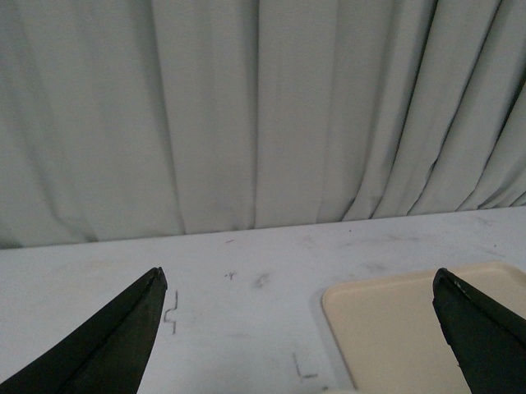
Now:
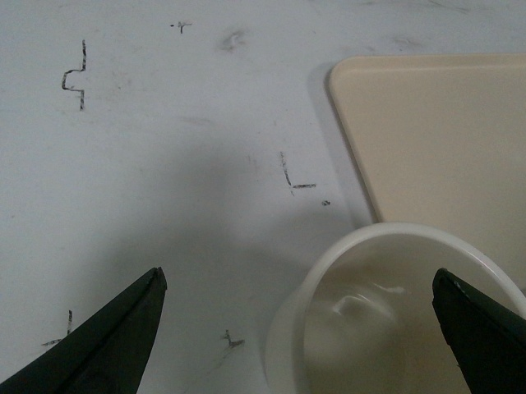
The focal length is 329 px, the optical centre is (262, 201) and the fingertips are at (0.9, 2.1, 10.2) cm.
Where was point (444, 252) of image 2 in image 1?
out of view
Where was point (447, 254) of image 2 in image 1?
out of view
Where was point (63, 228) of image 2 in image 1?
out of view
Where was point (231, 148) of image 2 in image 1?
[261, 352]
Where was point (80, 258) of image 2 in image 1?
out of view
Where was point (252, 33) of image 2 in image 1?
[274, 274]
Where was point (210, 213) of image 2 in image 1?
out of view
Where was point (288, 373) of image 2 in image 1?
out of view
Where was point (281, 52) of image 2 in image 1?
[292, 285]
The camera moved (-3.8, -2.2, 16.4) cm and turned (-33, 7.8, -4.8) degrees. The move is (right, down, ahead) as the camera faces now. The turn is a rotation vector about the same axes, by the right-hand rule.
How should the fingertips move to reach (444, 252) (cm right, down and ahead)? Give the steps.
Match in image 1: out of view, so can't triangulate
Depth by eye ≈ 13.3 cm
Right of the camera = (x - centre x) × depth / focal length = (444 - 262) × 13.3 / 329 = 7.4 cm
Down from the camera = (y - centre y) × depth / focal length = (252 - 201) × 13.3 / 329 = 2.1 cm
From the fingertips = (right, down, depth) - fingertips = (7.4, 2.1, 13.3) - (0.9, 2.1, 10.2) = (6.5, 0.0, 3.1) cm
Between the fingers? no
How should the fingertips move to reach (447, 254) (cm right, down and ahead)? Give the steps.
Match in image 1: out of view, so can't triangulate
Depth by eye ≈ 13.3 cm
Right of the camera = (x - centre x) × depth / focal length = (447 - 262) × 13.3 / 329 = 7.5 cm
Down from the camera = (y - centre y) × depth / focal length = (254 - 201) × 13.3 / 329 = 2.1 cm
From the fingertips = (right, down, depth) - fingertips = (7.5, 2.1, 13.3) - (0.9, 2.1, 10.2) = (6.6, 0.0, 3.1) cm
Between the fingers? no
